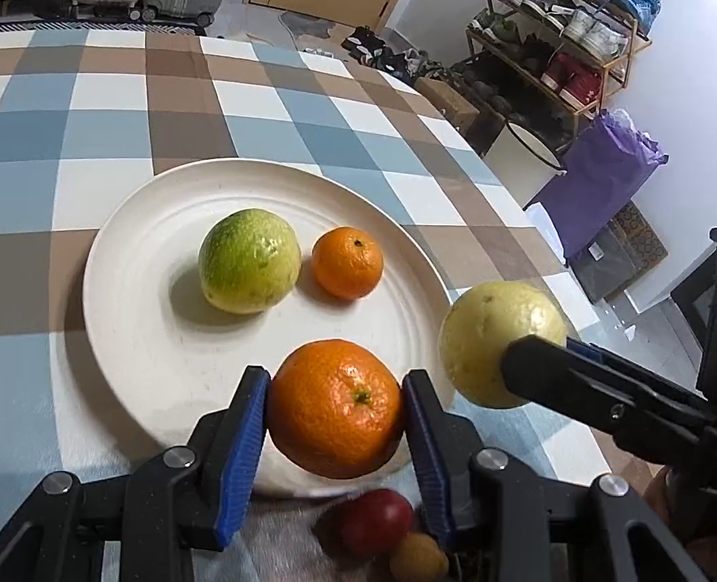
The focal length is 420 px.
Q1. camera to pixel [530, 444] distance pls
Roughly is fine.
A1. Maybe 31 cm.

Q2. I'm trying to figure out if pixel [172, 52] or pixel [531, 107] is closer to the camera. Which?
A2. Pixel [172, 52] is closest.

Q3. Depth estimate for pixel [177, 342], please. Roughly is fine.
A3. Its depth is about 23 cm.

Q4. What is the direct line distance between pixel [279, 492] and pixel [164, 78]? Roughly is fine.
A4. It comes to 44 cm.

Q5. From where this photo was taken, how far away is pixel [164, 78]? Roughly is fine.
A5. 39 cm or so.

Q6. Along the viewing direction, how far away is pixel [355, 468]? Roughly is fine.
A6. Approximately 11 cm.

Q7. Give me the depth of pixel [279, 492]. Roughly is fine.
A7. The depth is 18 cm.

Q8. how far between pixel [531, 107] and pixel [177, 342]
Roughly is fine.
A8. That's roughly 209 cm.

